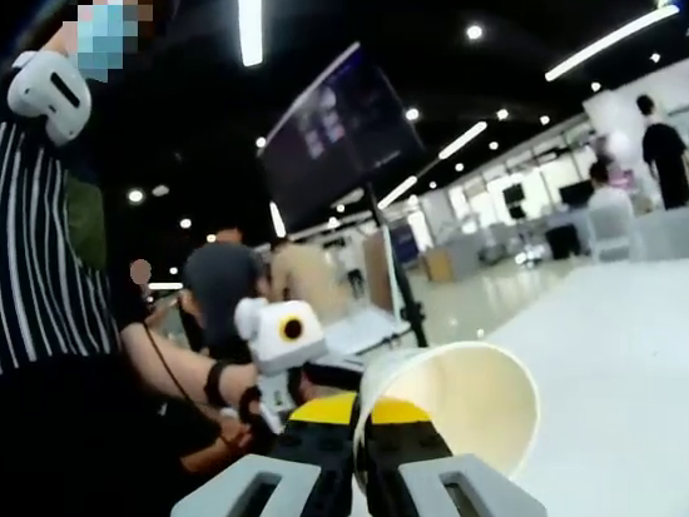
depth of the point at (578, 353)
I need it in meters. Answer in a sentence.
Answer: In this image, the depth of the point at (578, 353) is roughly 0.38 meters.
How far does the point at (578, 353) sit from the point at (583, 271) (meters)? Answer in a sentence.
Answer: Measured in 3D, the distance from the point at (583, 271) to the point at (578, 353) is 0.67 meters.
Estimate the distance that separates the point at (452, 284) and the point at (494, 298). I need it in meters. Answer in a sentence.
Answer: Going straight from the point at (452, 284) to the point at (494, 298) covers 1.73 meters.
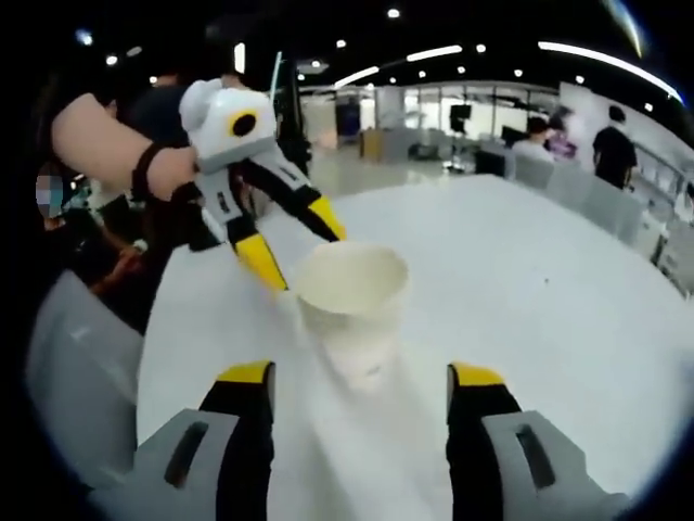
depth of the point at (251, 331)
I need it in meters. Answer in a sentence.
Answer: In this image, the depth of the point at (251, 331) is roughly 0.24 meters.
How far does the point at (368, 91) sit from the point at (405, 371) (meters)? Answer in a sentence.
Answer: Measured in 3D, the distance from the point at (405, 371) to the point at (368, 91) is 5.77 meters.
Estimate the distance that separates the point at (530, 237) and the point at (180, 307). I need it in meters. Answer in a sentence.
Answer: Going straight from the point at (530, 237) to the point at (180, 307) covers 0.68 meters.
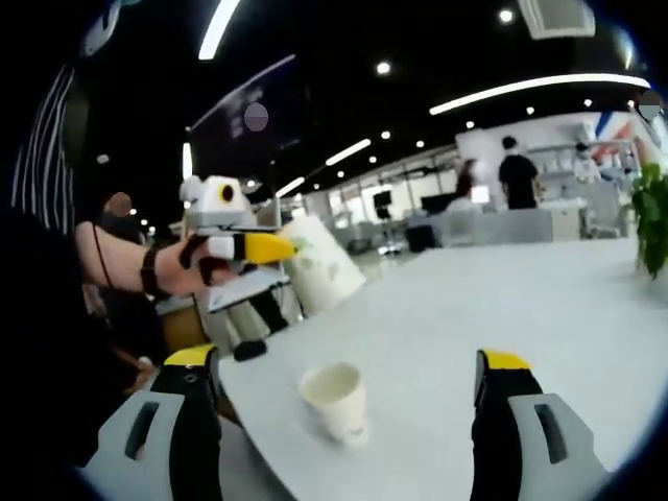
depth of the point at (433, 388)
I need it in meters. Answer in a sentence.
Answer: In this image, the depth of the point at (433, 388) is roughly 0.28 meters.
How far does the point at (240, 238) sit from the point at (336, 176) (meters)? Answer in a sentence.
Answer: Measured in 3D, the distance from the point at (336, 176) to the point at (240, 238) is 5.59 meters.
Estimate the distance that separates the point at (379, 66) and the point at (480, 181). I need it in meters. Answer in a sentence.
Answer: Going straight from the point at (379, 66) to the point at (480, 181) covers 2.27 meters.
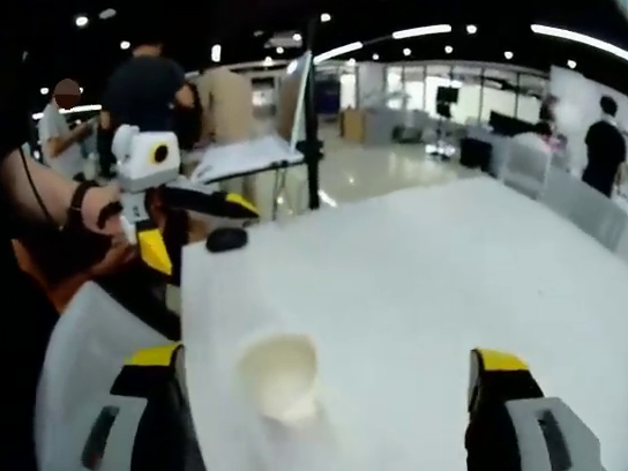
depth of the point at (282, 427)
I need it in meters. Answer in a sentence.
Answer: In this image, the depth of the point at (282, 427) is roughly 0.20 meters.
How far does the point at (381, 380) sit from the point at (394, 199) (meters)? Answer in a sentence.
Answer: Measured in 3D, the distance from the point at (394, 199) to the point at (381, 380) is 0.55 meters.
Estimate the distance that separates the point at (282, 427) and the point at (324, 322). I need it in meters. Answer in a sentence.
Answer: Going straight from the point at (282, 427) to the point at (324, 322) covers 0.16 meters.
